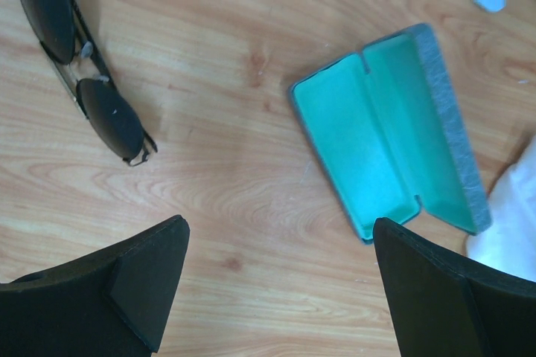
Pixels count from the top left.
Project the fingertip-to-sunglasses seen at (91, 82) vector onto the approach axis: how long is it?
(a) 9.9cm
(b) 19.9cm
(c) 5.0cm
a
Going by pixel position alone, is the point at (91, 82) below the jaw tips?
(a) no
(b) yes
a
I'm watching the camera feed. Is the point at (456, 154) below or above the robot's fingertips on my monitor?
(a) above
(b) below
a
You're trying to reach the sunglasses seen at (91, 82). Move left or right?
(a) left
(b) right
a
